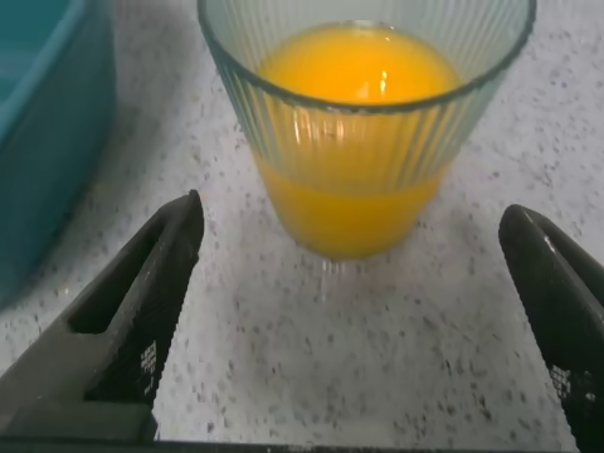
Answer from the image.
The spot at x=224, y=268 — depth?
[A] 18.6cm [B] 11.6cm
[A] 18.6cm
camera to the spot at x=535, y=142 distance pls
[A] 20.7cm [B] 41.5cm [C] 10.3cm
[A] 20.7cm
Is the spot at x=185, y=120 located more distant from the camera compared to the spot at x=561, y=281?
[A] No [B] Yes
[B] Yes
